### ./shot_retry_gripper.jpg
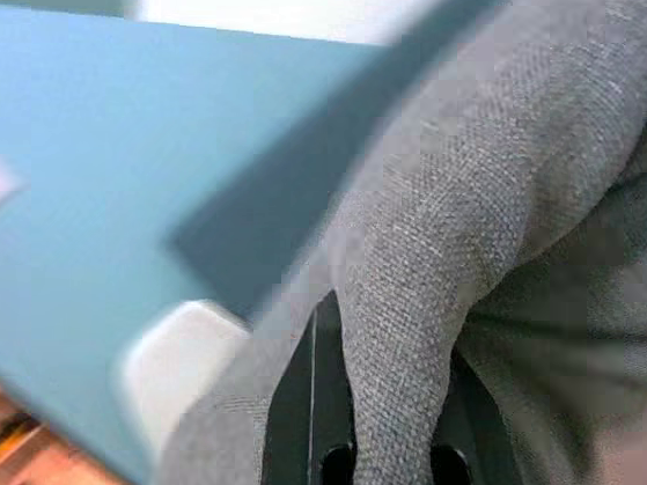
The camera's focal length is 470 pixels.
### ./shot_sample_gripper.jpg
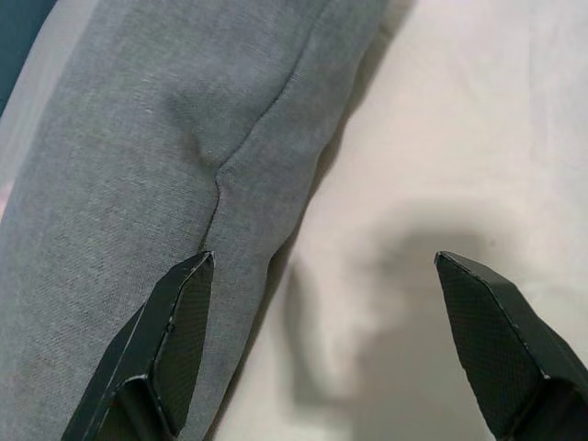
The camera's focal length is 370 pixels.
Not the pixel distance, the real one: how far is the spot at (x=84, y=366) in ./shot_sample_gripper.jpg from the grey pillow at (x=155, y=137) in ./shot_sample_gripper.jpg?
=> 3.3 inches
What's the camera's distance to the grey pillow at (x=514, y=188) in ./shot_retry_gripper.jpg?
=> 2.8 inches
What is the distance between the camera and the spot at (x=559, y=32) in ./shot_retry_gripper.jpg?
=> 3.3 inches
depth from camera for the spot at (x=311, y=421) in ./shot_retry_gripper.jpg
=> 2.7 inches
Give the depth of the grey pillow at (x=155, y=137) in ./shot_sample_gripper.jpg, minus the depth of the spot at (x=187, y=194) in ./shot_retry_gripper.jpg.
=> -28.9 inches
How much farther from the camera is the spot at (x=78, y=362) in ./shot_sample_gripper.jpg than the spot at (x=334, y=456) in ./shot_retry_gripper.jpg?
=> 2.5 inches
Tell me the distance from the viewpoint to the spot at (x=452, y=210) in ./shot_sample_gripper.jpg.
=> 7.1 inches
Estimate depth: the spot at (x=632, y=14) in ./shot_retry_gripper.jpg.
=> 3.2 inches
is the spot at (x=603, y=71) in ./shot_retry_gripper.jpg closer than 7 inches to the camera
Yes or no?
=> Yes
